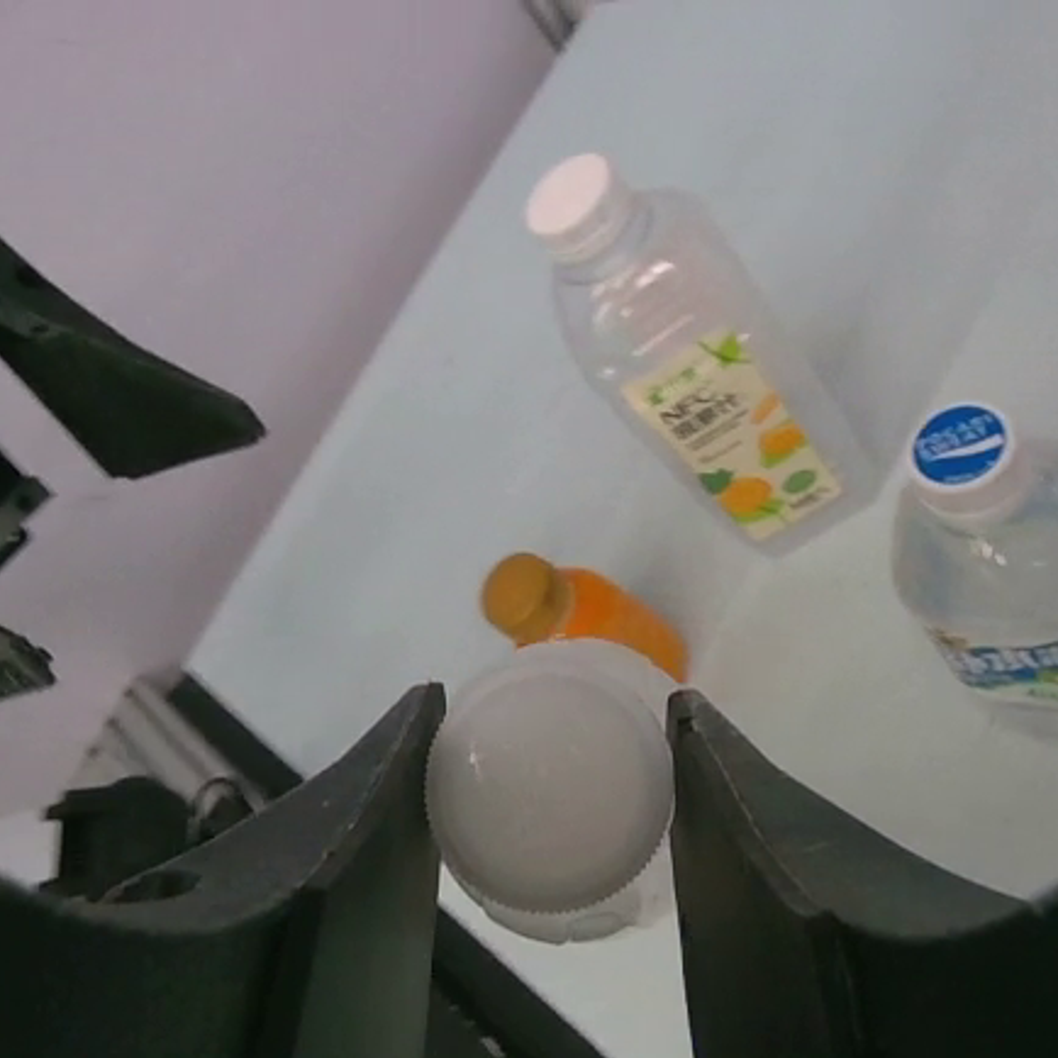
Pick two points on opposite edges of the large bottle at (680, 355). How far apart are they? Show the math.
Real size ≈ 7.3 cm
Edge pixels: (612, 402), (761, 301)
Size in the image = √((761 − 612)² + (402 − 301)²) = 180 px
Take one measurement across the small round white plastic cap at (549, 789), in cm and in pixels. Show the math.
Real size ≈ 3.4 cm
Edge pixels: (549, 644), (549, 912)
Size in the image = 912 − 644 = 268 px
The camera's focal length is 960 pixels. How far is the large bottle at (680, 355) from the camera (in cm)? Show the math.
Depth = focal length × real size / size in the image = 960 × 7.3 / 180 = 38.9 cm
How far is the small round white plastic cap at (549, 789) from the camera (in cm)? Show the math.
Depth = focal length × real size / size in the image = 960 × 3.4 / 268 = 12.2 cm
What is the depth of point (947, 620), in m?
0.293
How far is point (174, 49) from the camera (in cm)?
71.1
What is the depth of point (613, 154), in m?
0.744
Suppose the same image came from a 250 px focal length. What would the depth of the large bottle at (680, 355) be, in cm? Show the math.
Depth = focal length × real size / size in the image = 250 × 7.3 / 180 = 10.1 cm
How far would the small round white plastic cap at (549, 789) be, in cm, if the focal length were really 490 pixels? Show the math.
Depth = focal length × real size / size in the image = 490 × 3.4 / 268 = 6.2 cm
